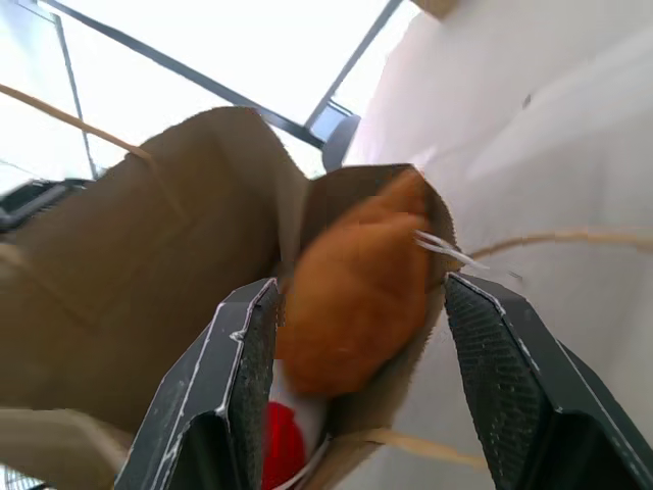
Pixel (505,421) closer than 4.7 cm to the lens? Answer in JSON. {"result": false}
Let me know the depth of pixel (38,277). (in centimeters) Answer in JSON. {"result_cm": 21.9}
In this picture, how far from the camera is pixel (167,151), in centimeters? Answer in JSON. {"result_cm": 24.5}
